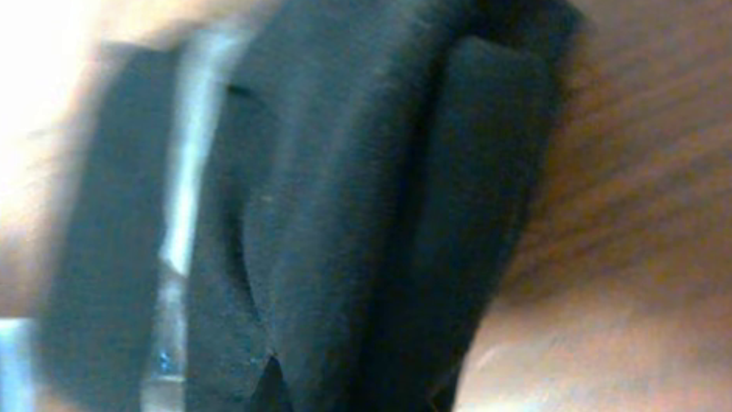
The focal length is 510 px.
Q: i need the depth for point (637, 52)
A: Estimated at 13.4 centimeters.
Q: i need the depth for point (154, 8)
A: Estimated at 24.9 centimeters.
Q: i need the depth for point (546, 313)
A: Estimated at 14.1 centimeters.
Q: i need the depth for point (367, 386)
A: Estimated at 7.8 centimeters.
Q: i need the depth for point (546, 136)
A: Estimated at 14.2 centimeters.
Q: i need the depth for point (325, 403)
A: Estimated at 7.5 centimeters.
